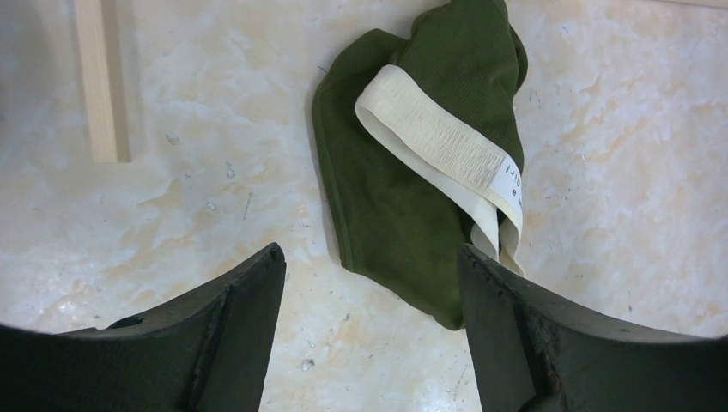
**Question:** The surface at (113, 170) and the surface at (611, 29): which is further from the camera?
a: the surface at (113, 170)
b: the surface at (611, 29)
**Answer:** b

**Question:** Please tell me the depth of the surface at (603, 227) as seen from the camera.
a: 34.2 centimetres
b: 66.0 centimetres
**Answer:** a

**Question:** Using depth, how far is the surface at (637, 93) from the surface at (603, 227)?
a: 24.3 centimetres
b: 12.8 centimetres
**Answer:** b

